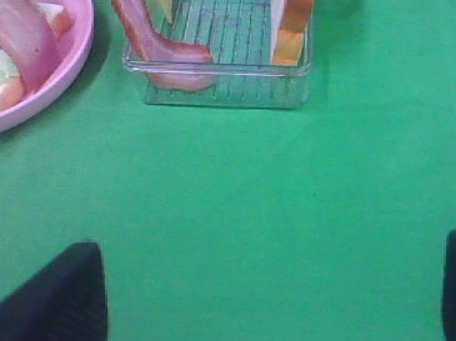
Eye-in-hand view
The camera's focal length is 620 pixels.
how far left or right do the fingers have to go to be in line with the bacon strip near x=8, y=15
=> 17.6 centimeters to the left
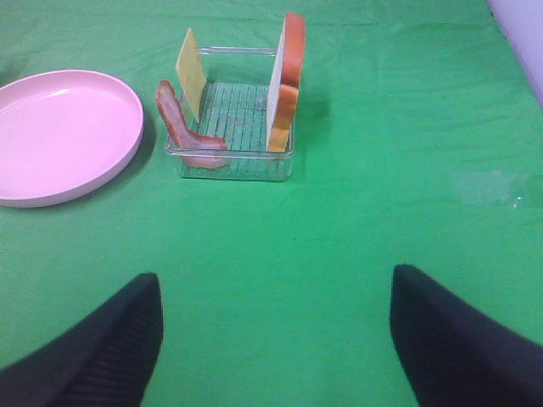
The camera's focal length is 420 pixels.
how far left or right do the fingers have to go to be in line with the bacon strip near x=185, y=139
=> 8.5 centimeters to the left
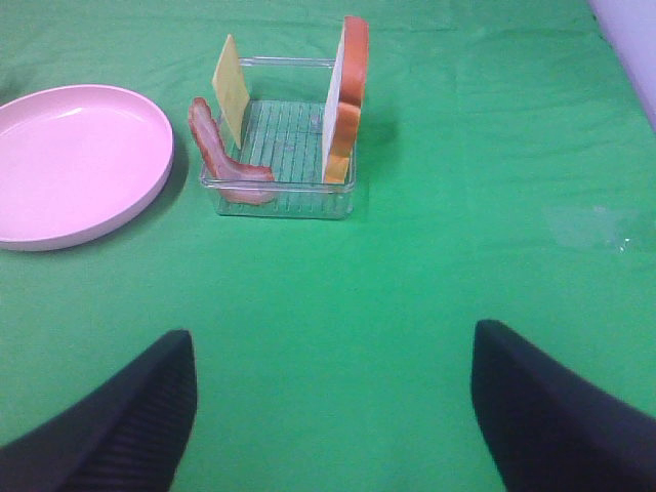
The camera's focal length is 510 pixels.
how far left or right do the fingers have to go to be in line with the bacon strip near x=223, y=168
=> 8.5 centimeters to the left
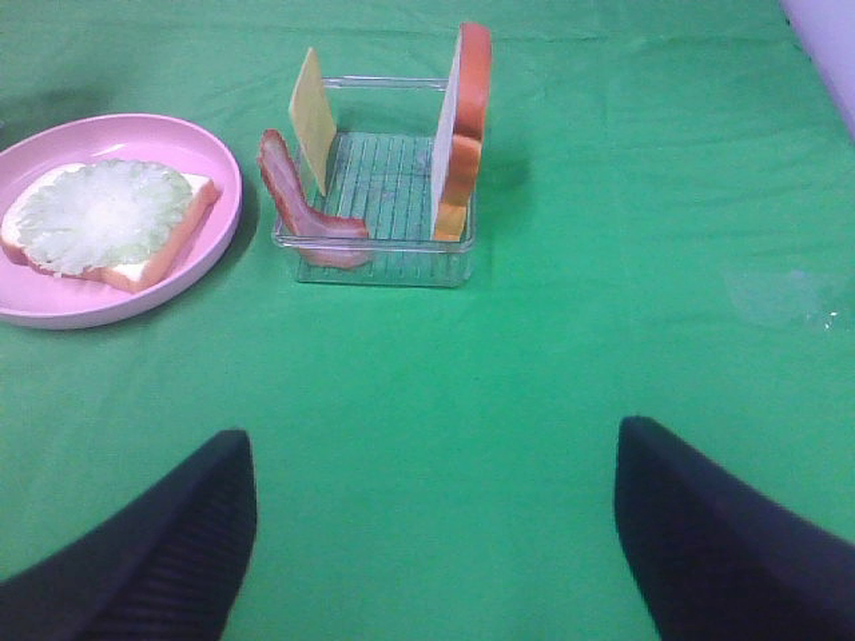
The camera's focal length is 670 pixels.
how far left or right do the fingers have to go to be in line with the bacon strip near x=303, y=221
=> 7.7 centimeters to the left
